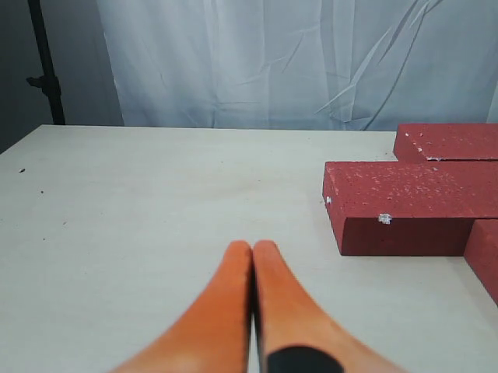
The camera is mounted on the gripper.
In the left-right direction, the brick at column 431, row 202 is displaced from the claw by 7 in right.
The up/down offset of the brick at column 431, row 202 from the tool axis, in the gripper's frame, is 4 in down.
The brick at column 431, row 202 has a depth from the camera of 16 in.
